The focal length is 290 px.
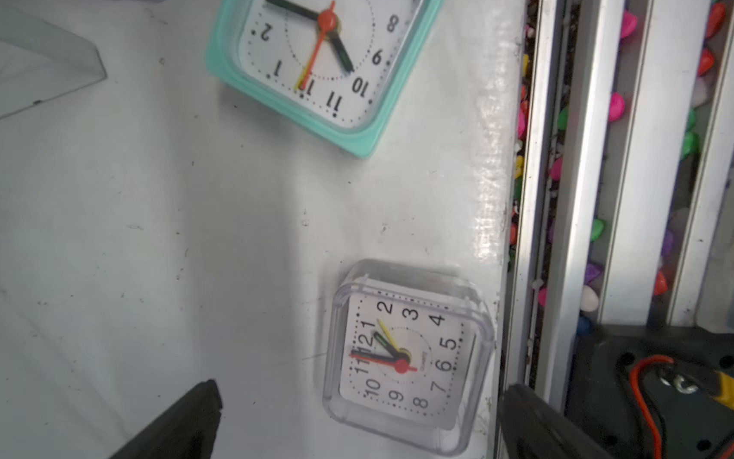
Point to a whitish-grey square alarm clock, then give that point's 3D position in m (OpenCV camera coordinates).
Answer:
(407, 359), at (0.017, 0.052, 0.124)

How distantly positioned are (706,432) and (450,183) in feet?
0.542

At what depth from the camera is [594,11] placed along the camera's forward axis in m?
0.113

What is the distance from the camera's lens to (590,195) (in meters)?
0.125

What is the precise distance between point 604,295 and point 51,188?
10.33 inches

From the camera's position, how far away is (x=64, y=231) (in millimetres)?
140

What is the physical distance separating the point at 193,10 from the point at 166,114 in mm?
40

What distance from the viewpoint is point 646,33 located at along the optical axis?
0.371 ft

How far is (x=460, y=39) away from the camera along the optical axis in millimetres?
115

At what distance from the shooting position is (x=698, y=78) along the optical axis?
4.70 inches

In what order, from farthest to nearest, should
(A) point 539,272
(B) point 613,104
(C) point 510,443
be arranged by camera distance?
1. (A) point 539,272
2. (B) point 613,104
3. (C) point 510,443

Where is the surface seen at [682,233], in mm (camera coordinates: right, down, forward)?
(138, 2, 127)

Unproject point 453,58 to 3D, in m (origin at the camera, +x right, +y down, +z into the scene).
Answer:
(0.034, -0.063, 0.116)

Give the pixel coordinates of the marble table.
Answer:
[136,249]

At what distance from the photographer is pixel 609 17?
0.112 meters

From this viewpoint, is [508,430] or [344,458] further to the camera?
[344,458]

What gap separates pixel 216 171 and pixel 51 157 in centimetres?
7.8

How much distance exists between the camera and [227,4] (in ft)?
0.294

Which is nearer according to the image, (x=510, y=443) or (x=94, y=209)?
(x=510, y=443)
